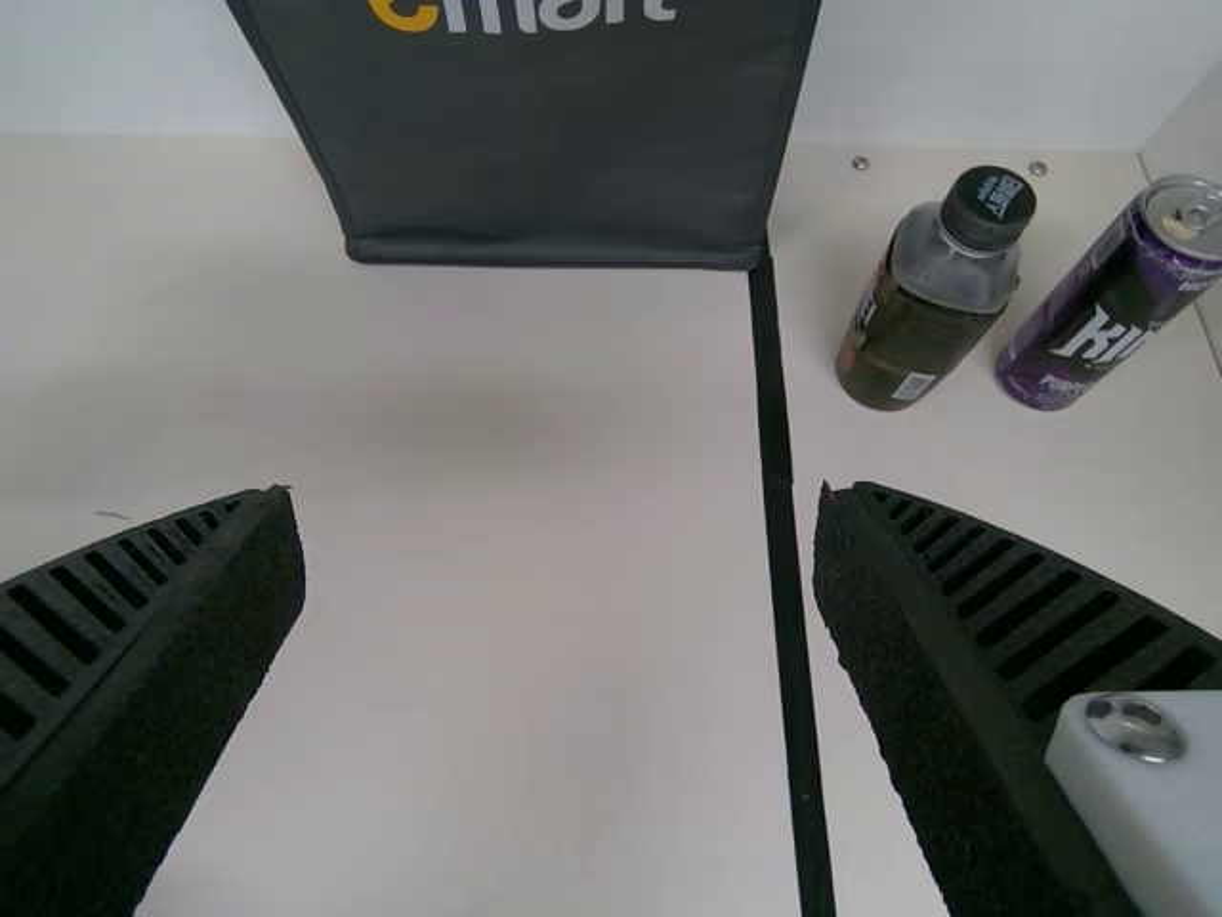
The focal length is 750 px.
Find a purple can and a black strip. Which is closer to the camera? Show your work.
Purple can: at (1127, 287), depth ≈ 38.8 cm
Black strip: at (781, 518), depth ≈ 46.2 cm
Depths: 38.8 < 46.2
Answer: purple can
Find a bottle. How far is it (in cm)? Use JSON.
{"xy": [930, 295], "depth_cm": 38.7}
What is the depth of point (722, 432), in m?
0.487
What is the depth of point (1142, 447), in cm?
48.6
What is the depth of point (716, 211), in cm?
49.9
